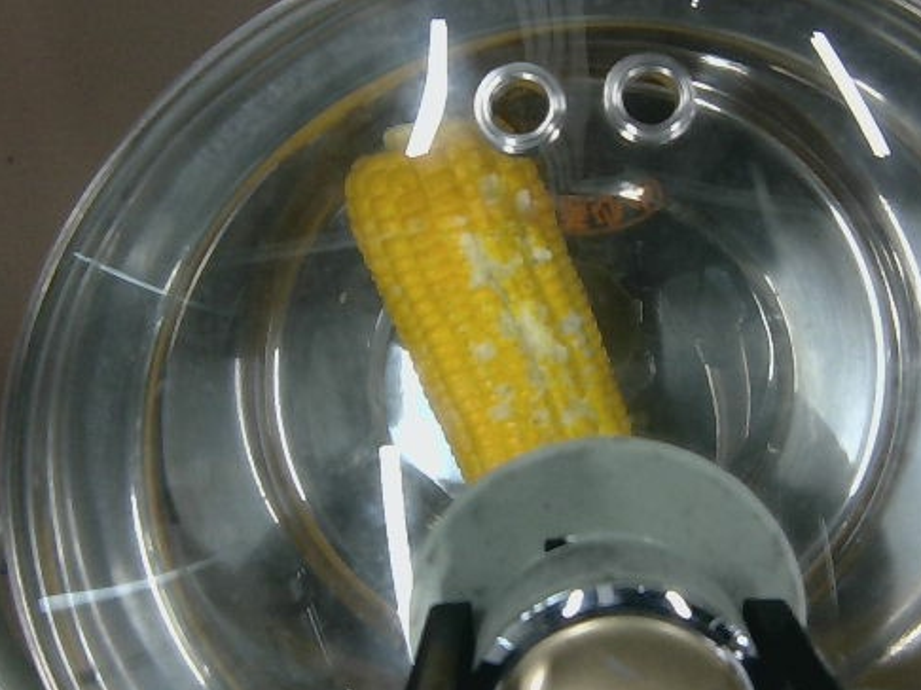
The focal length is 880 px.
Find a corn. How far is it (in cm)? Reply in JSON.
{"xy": [459, 241], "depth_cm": 21.6}
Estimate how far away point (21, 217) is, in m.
0.310
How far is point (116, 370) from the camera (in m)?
0.189
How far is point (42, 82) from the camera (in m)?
0.299
